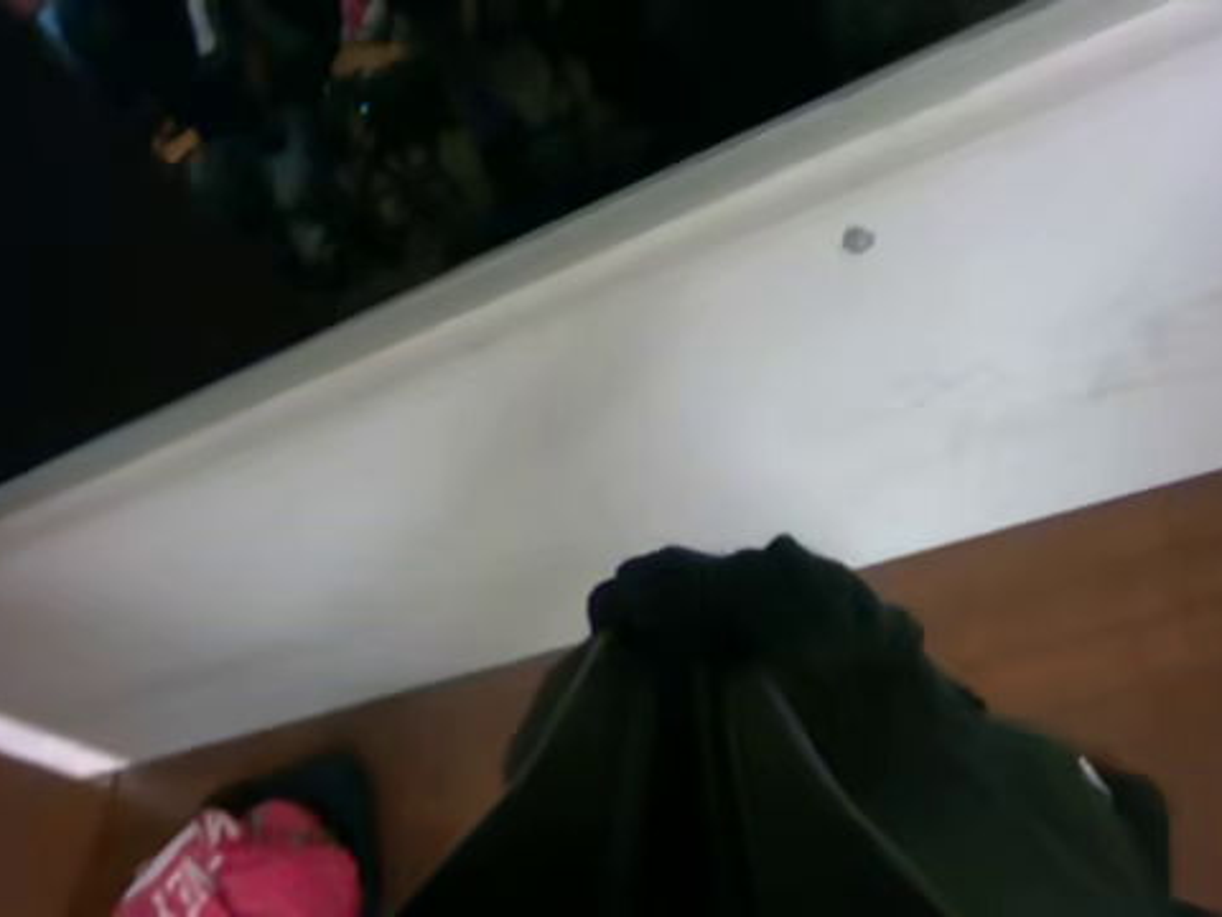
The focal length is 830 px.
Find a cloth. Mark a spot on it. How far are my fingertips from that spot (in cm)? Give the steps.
Where the fingertips would meet: pixel (670, 759), depth: about 9.5 cm
Cloth: pixel (258, 864), depth: about 68.4 cm
Forward = object depth - fingertip depth = 68.4 - 9.5 = 58.9 cm
Right of the fingertips: about -34.5 cm
Down from the fingertips: about 30.7 cm
Straight-line distance = sqrt(forward^2 + right^2 + down^2) = sqrt(58.9^2 + (-34.5)^2 + 30.7^2) = 74.8 cm
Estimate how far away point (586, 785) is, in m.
0.061
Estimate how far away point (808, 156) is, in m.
0.444
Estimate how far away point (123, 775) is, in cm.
100.7
